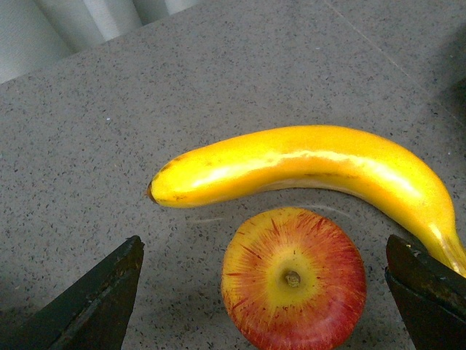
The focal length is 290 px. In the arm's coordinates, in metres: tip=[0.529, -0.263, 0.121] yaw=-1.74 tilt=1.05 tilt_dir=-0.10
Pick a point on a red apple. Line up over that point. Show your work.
Red apple: at (294, 278)
Going straight down, the gripper lands at: (258, 260)
Error right in the image ≈ 0.014 m
Error up in the image ≈ -0.007 m
Image right, in the arm's axes = (cos(yaw), sin(yaw)) = (cos(-1.74), sin(-1.74)) = (-0.168, -0.986)
Image up, in the arm's axes = (-sin(yaw), cos(yaw)) = (0.986, -0.168)
Move = error right × image right + error up × image up = 0.014 × (-0.168, -0.986) + (-0.007) × (0.986, -0.168) = (-0.009, -0.013) m
Target = tip + move = (0.529, -0.263) + (-0.009, -0.013) = (0.520, -0.276) m
Length of the move = √((-0.009)² + (-0.013)²) = 0.016 m
Already lined up (within 0.02 m)? 0.016 < 0.02, so yes
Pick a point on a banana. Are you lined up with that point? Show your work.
Banana: at (306, 164)
Going straight down, the gripper lands at: (258, 260)
Error right in the image ≈ 0.030 m
Error up in the image ≈ 0.063 m
Image right, in the arm's axes = (cos(yaw), sin(yaw)) = (cos(-1.74), sin(-1.74)) = (-0.168, -0.986)
Image up, in the arm's axes = (-sin(yaw), cos(yaw)) = (0.986, -0.168)
Move = error right × image right + error up × image up = 0.030 × (-0.168, -0.986) + 0.063 × (0.986, -0.168) = (0.057, -0.040) m
Target = tip + move = (0.529, -0.263) + (0.057, -0.040) = (0.586, -0.303) m
Length of the move = √(0.057² + (-0.040)²) = 0.070 m
Lined up (within 0.02 m)? 0.070 ≥ 0.02, so no
